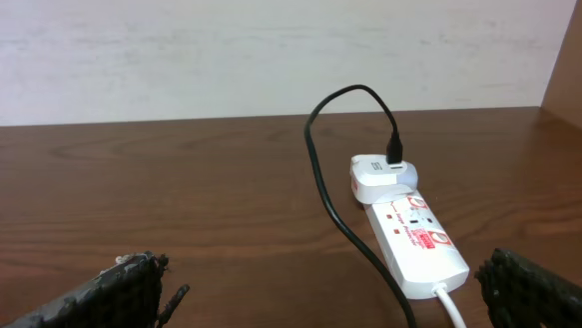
I need to line up with the white adapter at [384, 176]. How far sideways? Answer in a sentence. The lateral offset of the white adapter at [384, 176] from the gripper fingertips is 7.1 centimetres right.
How much more must the gripper move forward for its fingers to be level with the socket strip at [414, 231]? Answer in a sentence. The gripper's remaining advance to be level with the socket strip at [414, 231] is 19.0 centimetres.
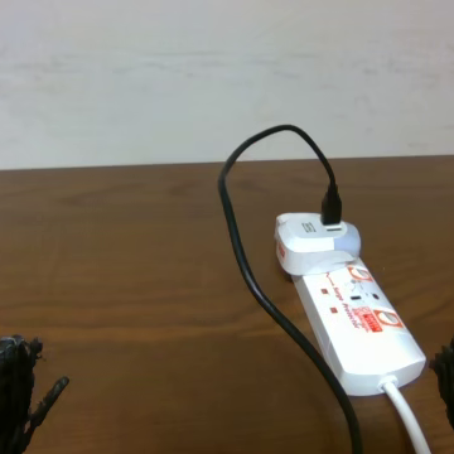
I need to line up with the white adapter at [315, 240]. How far sideways? Answer in a sentence. The lateral offset of the white adapter at [315, 240] from the gripper fingertips is 7.1 centimetres right.
How much more must the gripper move forward for its fingers to be level with the white adapter at [315, 240]? Answer in a sentence. The gripper's remaining advance to be level with the white adapter at [315, 240] is 23.7 centimetres.
